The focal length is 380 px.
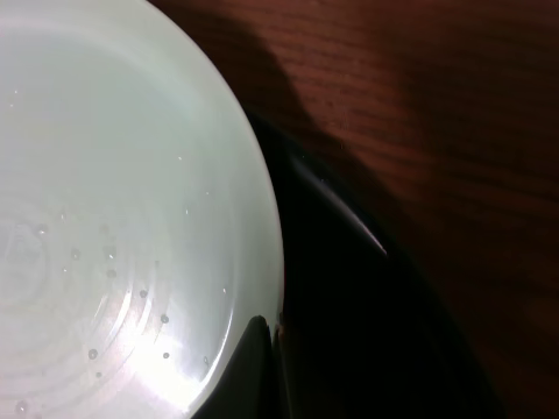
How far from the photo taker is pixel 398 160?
0.135m

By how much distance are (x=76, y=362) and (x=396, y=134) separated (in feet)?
0.432

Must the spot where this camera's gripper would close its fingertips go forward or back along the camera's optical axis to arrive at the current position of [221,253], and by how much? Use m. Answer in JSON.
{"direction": "forward", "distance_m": 0.020}

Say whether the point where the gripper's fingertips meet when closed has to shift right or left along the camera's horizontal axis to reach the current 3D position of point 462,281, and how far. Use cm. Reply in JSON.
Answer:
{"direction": "right", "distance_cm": 6.5}

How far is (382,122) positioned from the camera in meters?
0.138

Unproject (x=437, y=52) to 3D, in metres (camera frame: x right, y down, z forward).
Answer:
(0.058, -0.058, 0.141)

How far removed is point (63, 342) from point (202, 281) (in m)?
0.049

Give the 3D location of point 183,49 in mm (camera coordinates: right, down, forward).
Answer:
(-31, -51, 118)

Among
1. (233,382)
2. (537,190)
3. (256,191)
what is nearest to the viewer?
(233,382)

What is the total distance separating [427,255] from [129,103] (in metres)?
0.112

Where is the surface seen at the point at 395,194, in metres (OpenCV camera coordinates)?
(0.040, -0.005, 0.133)

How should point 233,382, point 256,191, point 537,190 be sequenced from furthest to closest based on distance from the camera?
point 537,190, point 256,191, point 233,382

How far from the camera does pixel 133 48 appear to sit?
12.2 centimetres

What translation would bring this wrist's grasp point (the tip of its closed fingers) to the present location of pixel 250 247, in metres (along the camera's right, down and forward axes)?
(-0.004, -0.023, 0.016)

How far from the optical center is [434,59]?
5.53 inches

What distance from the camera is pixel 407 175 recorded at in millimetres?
134

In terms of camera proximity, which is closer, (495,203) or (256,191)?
(256,191)

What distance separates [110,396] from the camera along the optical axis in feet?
0.376

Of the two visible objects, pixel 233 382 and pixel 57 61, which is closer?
pixel 233 382

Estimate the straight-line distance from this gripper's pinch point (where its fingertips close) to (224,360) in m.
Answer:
0.024

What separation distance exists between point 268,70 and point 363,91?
37mm

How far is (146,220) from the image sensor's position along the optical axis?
120mm

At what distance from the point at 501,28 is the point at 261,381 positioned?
147 millimetres

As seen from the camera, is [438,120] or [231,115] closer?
[231,115]

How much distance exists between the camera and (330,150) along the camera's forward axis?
13.8 cm

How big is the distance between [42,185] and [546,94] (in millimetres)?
176

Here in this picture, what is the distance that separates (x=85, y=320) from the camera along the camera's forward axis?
0.385 feet
